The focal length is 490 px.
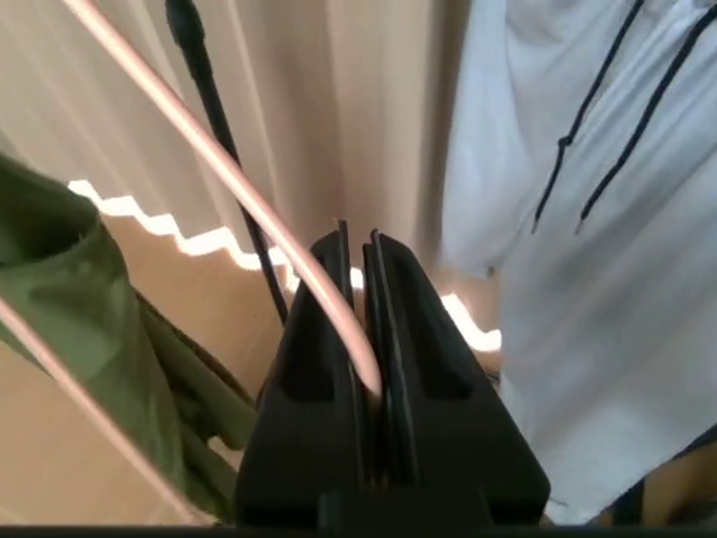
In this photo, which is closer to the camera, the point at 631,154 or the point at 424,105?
the point at 631,154

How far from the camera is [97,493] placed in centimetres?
101.7

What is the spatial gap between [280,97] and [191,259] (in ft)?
2.337

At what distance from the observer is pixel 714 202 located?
0.913ft

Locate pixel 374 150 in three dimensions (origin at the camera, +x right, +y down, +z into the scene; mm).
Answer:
(25, -185, 759)

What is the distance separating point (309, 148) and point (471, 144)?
1.263 feet

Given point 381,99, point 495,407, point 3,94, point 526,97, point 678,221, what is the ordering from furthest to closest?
point 3,94 → point 381,99 → point 526,97 → point 678,221 → point 495,407

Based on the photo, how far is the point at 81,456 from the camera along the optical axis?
1.062m

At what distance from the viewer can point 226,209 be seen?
45.40 inches

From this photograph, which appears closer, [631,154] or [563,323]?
[631,154]

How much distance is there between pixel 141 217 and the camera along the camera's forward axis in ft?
4.235

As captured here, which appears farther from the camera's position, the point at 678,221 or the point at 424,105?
the point at 424,105

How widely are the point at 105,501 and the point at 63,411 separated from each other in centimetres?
25.9

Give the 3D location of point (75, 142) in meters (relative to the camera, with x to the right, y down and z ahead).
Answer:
(-0.664, -0.297, 1.085)

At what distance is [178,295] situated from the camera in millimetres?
1284

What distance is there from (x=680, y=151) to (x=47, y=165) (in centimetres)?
139.2

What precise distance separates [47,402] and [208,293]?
476 millimetres

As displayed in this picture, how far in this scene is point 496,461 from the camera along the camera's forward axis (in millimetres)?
74

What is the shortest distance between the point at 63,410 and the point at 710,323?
1.283 metres

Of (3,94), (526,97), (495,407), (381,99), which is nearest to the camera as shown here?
(495,407)

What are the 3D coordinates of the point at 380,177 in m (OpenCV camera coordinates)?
(0.035, -0.148, 0.790)

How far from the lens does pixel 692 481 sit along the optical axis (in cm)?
91.3

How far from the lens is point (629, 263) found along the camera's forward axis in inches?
13.96
